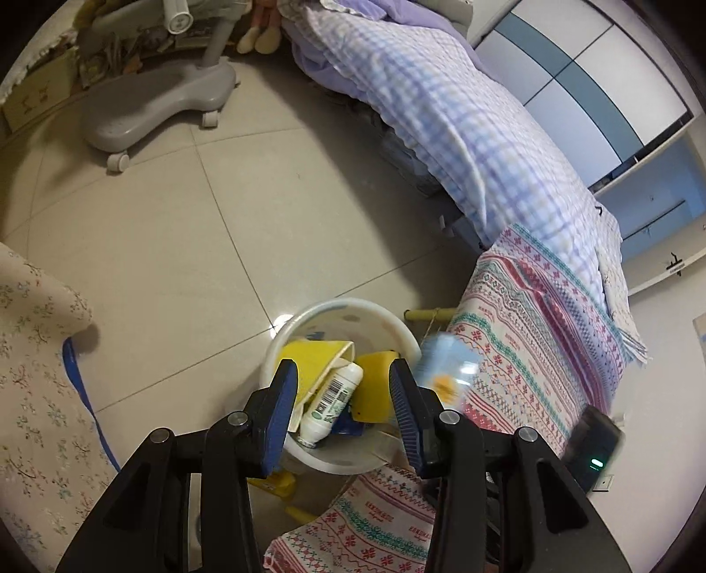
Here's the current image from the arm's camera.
1. Range to the spot at pixel (181,497)? Write numbers in words.
Five centimetres.
2. How far into the scene is the spot at pixel (434,165), counting from the camera? Write numbers in words.
Fifty-two centimetres.
3. Which sits in front relative to the camera, the spot at pixel (234,399) or the spot at pixel (367,225)?
The spot at pixel (234,399).
4. In terms of depth, which comes first from the camera: the spot at pixel (555,331) or the spot at pixel (153,231)?
The spot at pixel (555,331).
5. Depth estimate for the spot at pixel (170,403), please. Write numbers in words.
Thirty-eight centimetres.
6. Not the pixel distance, the real one: how far is the spot at pixel (555,331) from the spot at pixel (181,497)? Write numbers in words.
Fifty-five centimetres.
